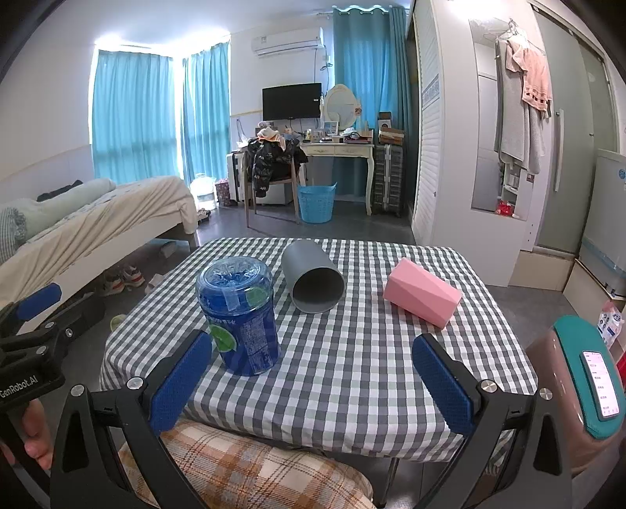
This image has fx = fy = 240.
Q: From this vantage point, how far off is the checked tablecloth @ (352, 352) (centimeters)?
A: 25 centimeters
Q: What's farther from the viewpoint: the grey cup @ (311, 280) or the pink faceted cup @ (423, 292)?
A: the grey cup
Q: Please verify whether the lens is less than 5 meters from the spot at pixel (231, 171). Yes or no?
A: yes
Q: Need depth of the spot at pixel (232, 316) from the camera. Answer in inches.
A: 7 inches
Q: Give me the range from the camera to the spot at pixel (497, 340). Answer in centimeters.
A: 24 centimeters
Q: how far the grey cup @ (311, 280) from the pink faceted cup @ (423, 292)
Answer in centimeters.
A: 17 centimeters
